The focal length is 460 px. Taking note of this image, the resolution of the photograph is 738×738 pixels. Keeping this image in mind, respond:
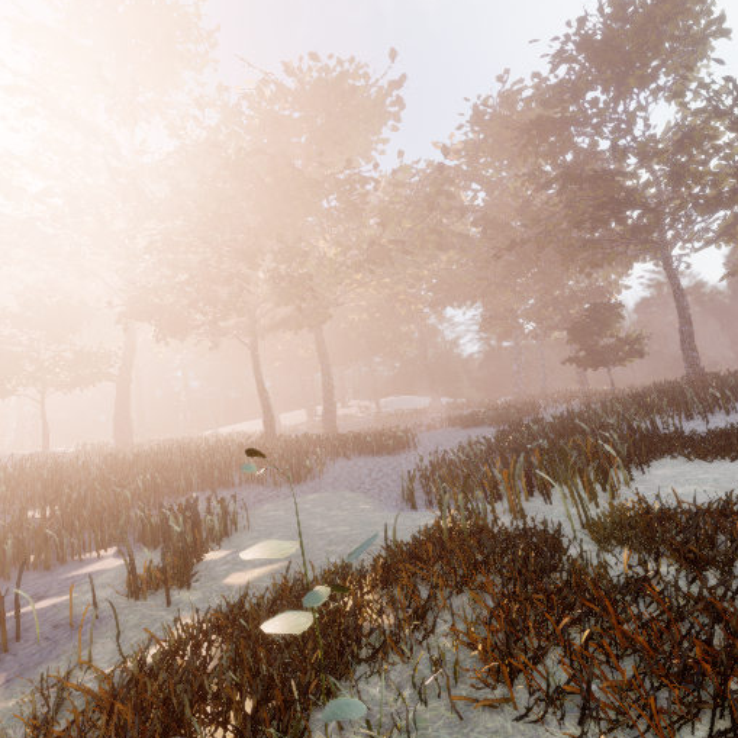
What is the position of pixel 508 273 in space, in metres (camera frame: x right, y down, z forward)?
(14.56, -10.30, 49.95)

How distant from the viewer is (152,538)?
38.7ft

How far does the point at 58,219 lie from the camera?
27814 mm

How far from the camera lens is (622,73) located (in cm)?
3033

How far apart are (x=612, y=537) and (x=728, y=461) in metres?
6.29

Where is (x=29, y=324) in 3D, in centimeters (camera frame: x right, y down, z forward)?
(-2500, -332, 3218)

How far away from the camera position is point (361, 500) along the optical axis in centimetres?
1656

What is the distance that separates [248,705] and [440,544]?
4019mm

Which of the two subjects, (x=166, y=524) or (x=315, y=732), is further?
(x=166, y=524)

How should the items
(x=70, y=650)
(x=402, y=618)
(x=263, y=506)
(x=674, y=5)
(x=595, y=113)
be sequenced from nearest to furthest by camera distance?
(x=402, y=618)
(x=70, y=650)
(x=263, y=506)
(x=674, y=5)
(x=595, y=113)

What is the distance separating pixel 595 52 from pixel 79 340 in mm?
53451

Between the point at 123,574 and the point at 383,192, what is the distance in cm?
3716

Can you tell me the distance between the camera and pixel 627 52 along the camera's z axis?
29.3m

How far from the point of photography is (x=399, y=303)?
56.8 metres

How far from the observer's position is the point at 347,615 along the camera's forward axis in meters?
5.47

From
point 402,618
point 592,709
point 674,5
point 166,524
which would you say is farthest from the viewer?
point 674,5

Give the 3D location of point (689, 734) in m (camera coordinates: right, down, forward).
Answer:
(2.11, 2.42, 3.42)

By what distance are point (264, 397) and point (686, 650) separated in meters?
31.6

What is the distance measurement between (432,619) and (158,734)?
116 inches

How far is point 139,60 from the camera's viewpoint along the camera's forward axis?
35.9 meters

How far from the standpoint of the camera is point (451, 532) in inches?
332

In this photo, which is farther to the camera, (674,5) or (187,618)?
(674,5)

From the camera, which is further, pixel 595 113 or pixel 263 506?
pixel 595 113
